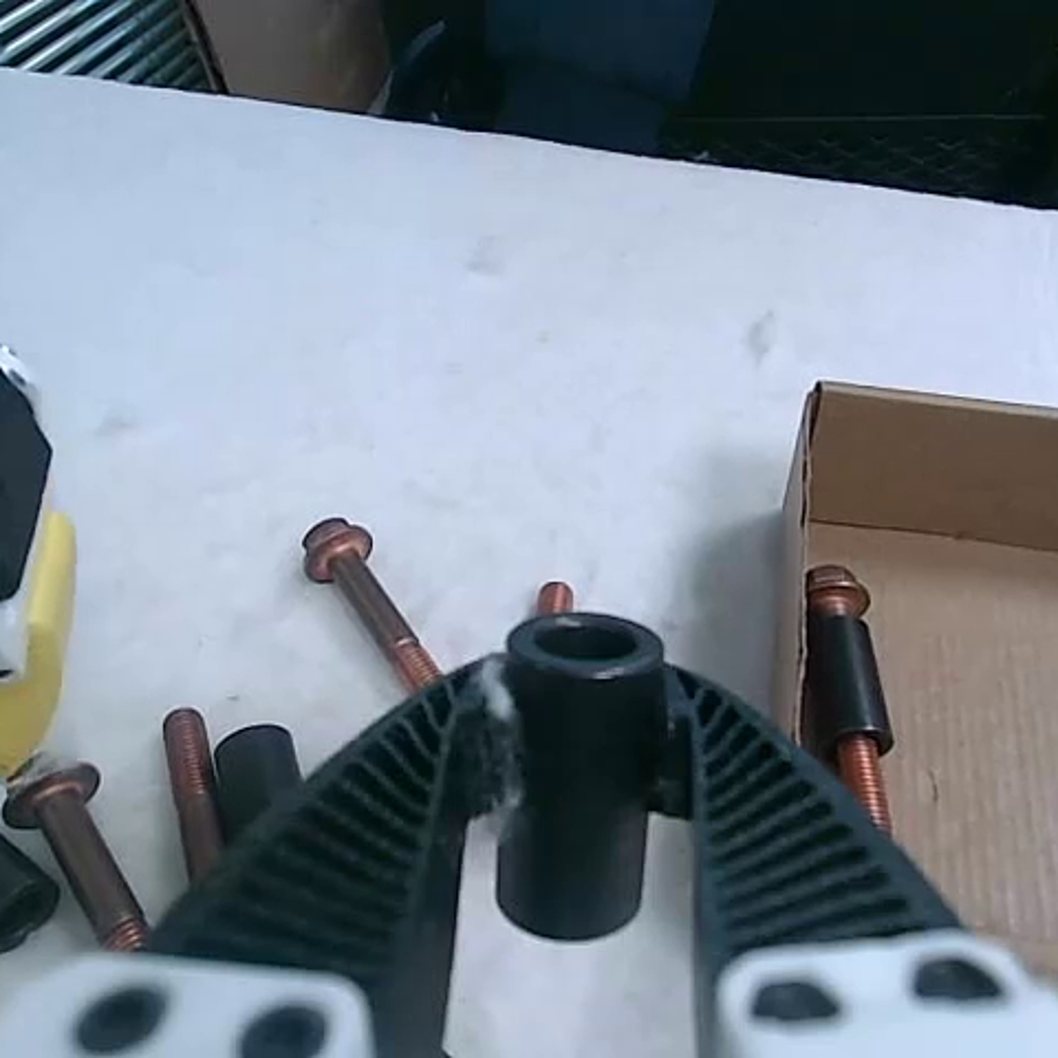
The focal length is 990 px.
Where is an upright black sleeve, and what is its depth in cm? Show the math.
Pixel: (587, 730)
Edge pixels: (551, 937), (594, 614)
Apparent span = √((594 - 551)² + (937 - 614)²) = 326 px
Actual span ≈ 4.1 cm
Depth = focal length × actual span / apparent span = 990 × 4.1 / 326 = 12.5 cm
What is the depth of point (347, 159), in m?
0.443
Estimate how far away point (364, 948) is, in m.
0.081
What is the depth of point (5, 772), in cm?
20.3
